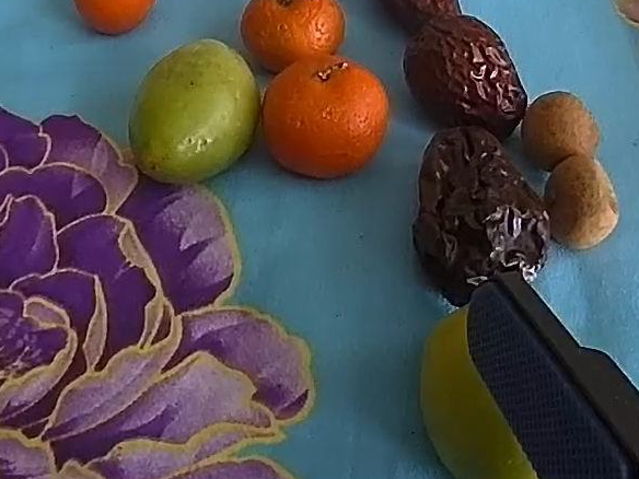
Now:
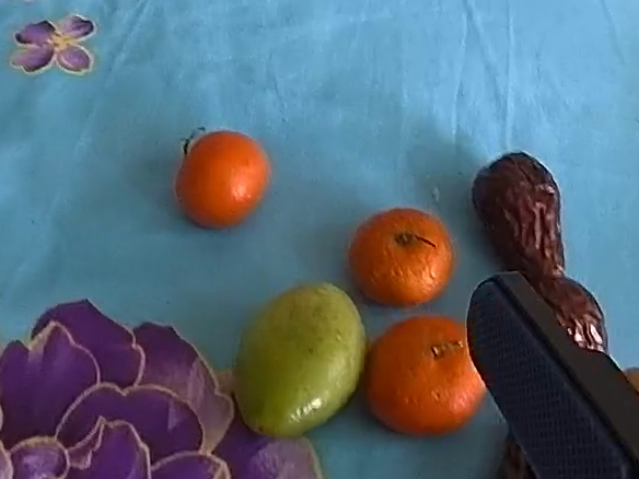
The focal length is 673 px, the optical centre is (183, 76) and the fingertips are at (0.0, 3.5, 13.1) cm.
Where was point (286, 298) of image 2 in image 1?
[170, 54]
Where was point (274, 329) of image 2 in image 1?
[155, 74]
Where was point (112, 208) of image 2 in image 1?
[23, 34]
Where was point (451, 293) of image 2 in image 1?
[344, 50]
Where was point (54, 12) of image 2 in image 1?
out of view
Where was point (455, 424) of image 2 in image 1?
[359, 152]
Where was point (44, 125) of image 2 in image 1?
out of view
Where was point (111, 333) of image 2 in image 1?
[19, 127]
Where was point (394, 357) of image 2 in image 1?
[281, 90]
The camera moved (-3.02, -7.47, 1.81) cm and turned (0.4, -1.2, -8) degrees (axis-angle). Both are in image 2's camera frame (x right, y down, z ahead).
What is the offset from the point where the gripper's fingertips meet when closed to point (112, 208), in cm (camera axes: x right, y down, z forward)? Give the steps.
Match in image 1: (23, 34)
Lens distortion: small
Without the rotation = (23, 34) rotated by (-0.4, 1.2, 8) degrees = (45, 18)
Shift in y = 18 - 208 = -190 px
Pixels from centre = 18 - 76 = -58 px
Depth = (focal length * move down - pixels from centre * move ahead) / shift = (673 * (-7.47) - (-58) * 1.81) / (-190) = (-5027.31 - (-104.98)) / (-190) = -4922.33 / (-190) = 25.9 cm
Right of the camera = (x - centre x) * depth / focal length = (112 - 183) * 25.9 / 673 = -2.7 cm
Down from the camera = (y - centre y) * depth / focal length = (208 - 76) * 25.9 / 673 = 5.1 cm
From the fingertips = (right, down, depth) - fingertips = (-2.7, 5.1, 25.9) - (0.0, 3.5, 13.1) = (-2.7, 1.6, 12.8) cm
Between the fingers? no
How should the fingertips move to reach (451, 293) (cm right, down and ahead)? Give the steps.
Match in image 1: (344, 50)
Lens distortion: too large to triangulate
Estimated depth ≈ 22.0 cm
Right of the camera ≈ 9.7 cm
Down from the camera ≈ 7.8 cm
From the fingertips = (right, down, depth) - fingertips = (9.7, 7.8, 22.0) - (0.0, 3.5, 13.1) = (9.7, 4.3, 8.9) cm
Between the fingers? no
